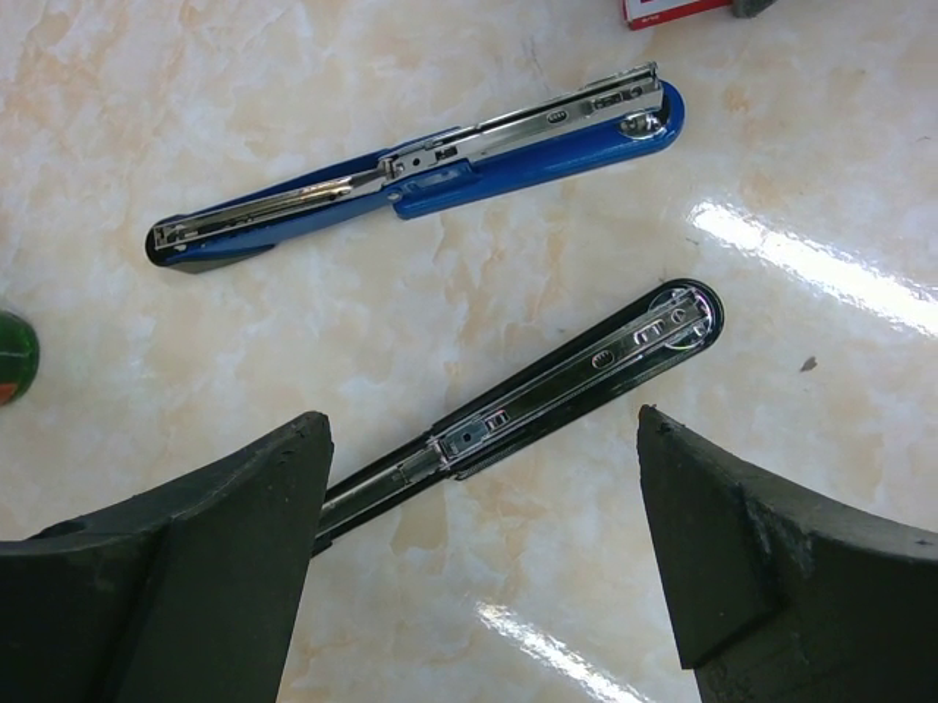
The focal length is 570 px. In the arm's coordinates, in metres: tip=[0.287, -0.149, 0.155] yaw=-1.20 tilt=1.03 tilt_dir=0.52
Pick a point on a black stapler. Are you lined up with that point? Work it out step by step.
Black stapler: pixel (528, 403)
Spot straight below the gripper: (543, 429)
Gap right in the picture ≈ -0.006 m
Gap up in the picture ≈ 0.012 m
Picture right, in the arm's axes = (cos(yaw), sin(yaw)) = (cos(-1.20), sin(-1.20)) = (0.362, -0.932)
Picture up, in the arm's axes = (-sin(yaw), cos(yaw)) = (0.932, 0.362)
Move = gap right * picture right + gap up * picture up = -0.006 * (0.362, -0.932) + 0.012 * (0.932, 0.362) = (0.009, 0.010) m
New position = tip + move = (0.287, -0.149) + (0.009, 0.010) = (0.296, -0.139) m
Distance to move = sqrt(0.009^2 + 0.010^2) = 0.013 m
Lined up (within 0.02 m)? 0.013 < 0.02, so yes
